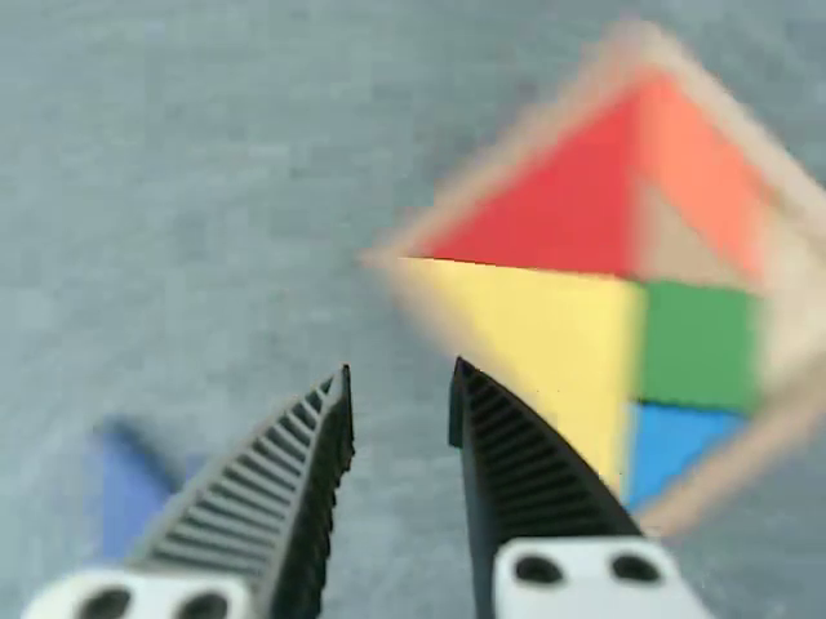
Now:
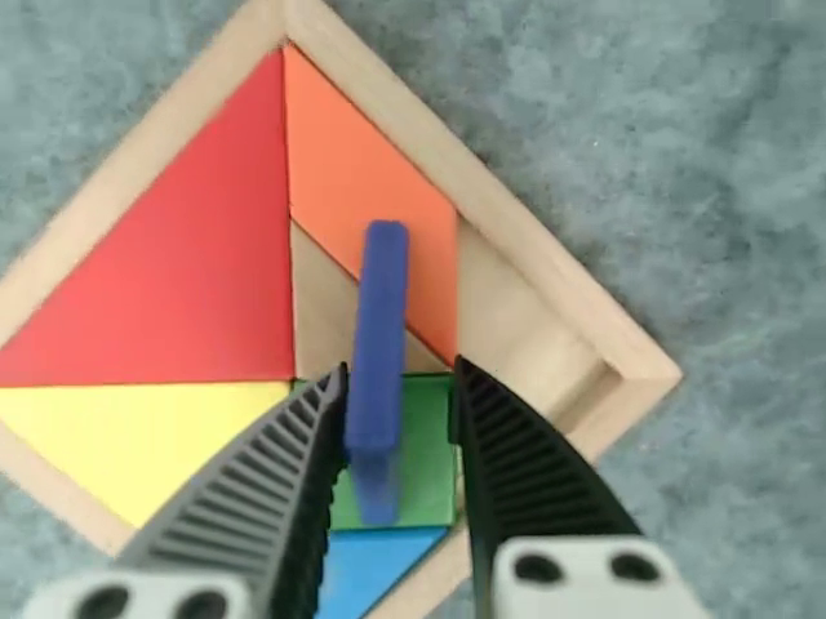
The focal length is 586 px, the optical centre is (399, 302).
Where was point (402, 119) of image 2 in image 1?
[715, 129]
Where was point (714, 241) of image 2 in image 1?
out of view
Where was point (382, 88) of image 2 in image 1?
[705, 109]
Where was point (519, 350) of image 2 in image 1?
[777, 294]
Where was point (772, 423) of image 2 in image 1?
out of view
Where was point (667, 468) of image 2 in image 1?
out of view
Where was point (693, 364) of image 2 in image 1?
out of view
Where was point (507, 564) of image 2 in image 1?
on the gripper
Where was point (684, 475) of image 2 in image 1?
out of view
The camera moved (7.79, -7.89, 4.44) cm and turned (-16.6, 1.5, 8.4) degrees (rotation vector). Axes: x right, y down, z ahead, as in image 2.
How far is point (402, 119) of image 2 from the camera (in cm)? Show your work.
Match in image 1: (715, 129)
Lens distortion: small
With the camera's turn undone = (715, 129) rotated by (16.6, -1.5, -8.4) degrees = (697, -128)
Parallax in x = 697 - 402 = 295 px
Pixels from centre = 697 - 399 = 298 px
Depth = (focal length · move right - pixels from centre · move ahead) / parallax = (586 · 7.79 - 298 · 4.44) / 295 = (4564.94 - 1323.12) / 295 = 3241.82 / 295 = 11.0 cm
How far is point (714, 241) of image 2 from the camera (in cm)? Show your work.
Match in image 1: out of view, so can't triangulate
Estimated depth ≈ 11.5 cm
